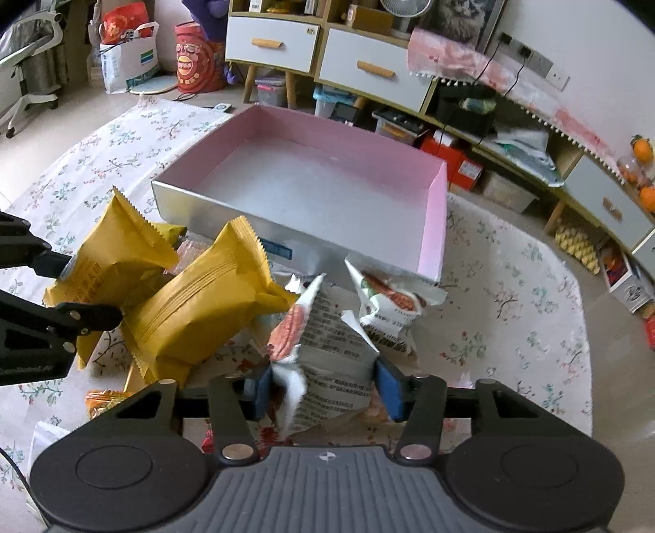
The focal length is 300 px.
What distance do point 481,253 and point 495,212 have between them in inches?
31.57

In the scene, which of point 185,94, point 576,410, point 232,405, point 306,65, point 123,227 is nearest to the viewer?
point 232,405

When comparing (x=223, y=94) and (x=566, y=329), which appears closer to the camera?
(x=566, y=329)

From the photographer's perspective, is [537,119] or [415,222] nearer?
[415,222]

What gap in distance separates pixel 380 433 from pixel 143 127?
1.594ft

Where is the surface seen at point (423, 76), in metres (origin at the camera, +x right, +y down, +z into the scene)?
(0.291, -0.651, 0.730)

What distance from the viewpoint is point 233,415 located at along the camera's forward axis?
7.1cm

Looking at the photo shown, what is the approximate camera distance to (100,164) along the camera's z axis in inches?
11.38

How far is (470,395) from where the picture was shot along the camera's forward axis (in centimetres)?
8.3

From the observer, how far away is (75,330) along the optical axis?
125 millimetres

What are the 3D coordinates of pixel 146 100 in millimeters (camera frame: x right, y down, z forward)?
(-315, -328, 379)

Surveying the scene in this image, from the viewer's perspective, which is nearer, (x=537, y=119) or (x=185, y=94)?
(x=537, y=119)

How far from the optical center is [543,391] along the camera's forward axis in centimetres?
23.0

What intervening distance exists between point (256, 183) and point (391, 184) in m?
0.15

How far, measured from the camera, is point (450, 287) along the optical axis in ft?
0.91

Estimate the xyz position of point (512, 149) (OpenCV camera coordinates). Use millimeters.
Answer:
(596, -455, 776)

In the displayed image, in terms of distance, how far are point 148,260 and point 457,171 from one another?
1.03 meters

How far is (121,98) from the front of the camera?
1.03m

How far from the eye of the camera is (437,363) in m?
0.23

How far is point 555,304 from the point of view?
30.0 centimetres

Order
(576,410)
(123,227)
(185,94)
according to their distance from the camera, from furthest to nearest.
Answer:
(185,94) > (576,410) > (123,227)

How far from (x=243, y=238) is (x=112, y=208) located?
95mm

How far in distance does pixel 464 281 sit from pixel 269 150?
268 mm
